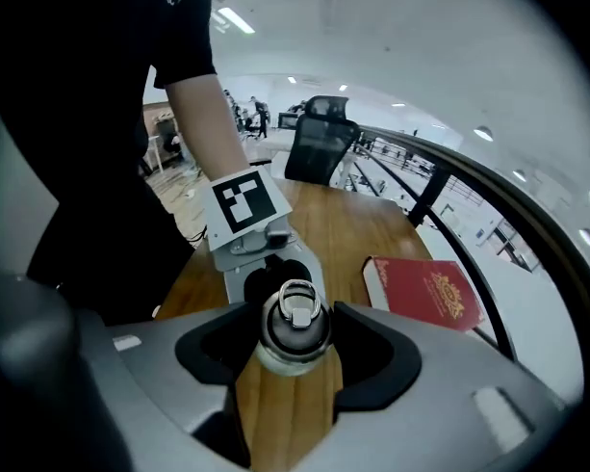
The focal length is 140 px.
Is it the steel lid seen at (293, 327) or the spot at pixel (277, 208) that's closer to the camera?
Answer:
steel lid seen at (293, 327)
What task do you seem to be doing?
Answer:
Gripping a bottle-like container
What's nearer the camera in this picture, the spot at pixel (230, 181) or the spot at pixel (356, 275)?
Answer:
spot at pixel (230, 181)
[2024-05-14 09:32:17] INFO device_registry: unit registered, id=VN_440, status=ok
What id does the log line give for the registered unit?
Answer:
VN_440
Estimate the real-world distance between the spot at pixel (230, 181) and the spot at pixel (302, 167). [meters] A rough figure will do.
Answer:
0.95
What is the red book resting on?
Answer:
The red book is on the wooden table.
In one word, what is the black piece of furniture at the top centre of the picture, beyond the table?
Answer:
Chair
